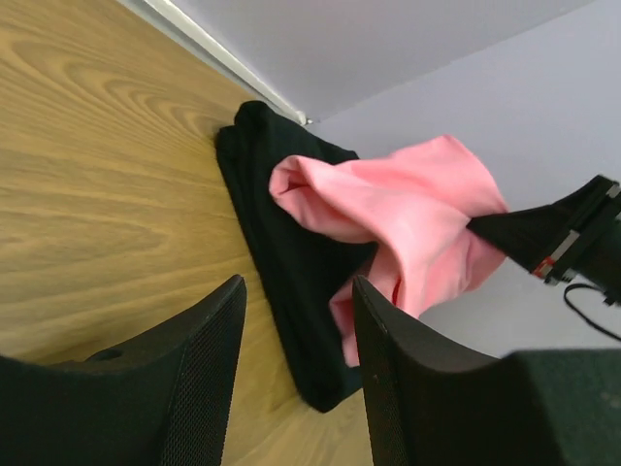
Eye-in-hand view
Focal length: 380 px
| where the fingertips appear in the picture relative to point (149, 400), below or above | Above |
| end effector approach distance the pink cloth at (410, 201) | 5.2 inches |
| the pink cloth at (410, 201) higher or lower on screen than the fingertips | Higher |
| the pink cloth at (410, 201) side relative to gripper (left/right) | Right |
